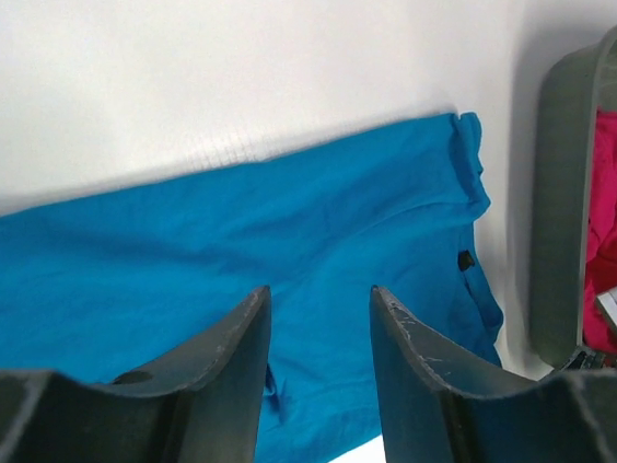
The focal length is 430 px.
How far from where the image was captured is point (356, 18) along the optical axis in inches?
11.54

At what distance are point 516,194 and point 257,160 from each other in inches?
10.33

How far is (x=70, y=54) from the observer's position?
0.218 meters

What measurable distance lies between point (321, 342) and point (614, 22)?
1.499 feet

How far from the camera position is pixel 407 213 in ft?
1.057

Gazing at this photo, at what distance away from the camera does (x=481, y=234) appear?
1.251 ft

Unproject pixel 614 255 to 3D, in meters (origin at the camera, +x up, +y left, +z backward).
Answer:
(-0.025, -0.322, -0.433)

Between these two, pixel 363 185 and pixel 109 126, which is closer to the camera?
pixel 109 126

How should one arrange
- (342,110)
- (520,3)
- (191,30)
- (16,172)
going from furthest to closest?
1. (520,3)
2. (342,110)
3. (191,30)
4. (16,172)

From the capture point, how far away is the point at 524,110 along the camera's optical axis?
389mm

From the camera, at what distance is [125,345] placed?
0.801ft

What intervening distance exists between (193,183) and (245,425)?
7.05 inches

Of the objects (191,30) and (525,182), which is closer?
(191,30)

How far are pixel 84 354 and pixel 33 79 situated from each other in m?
0.143

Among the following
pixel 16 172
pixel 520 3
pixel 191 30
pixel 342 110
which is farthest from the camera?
pixel 520 3

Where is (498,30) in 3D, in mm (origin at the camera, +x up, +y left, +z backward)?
(172, -162, -361)

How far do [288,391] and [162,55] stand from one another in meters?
0.223

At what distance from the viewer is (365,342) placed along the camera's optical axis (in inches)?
12.83

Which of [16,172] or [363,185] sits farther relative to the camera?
[363,185]

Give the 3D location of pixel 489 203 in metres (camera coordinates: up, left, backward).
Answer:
(0.023, -0.148, -0.344)

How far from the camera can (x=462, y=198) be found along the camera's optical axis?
333 mm

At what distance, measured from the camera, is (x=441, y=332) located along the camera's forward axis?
36.4cm

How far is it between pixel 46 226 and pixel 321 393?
206 mm
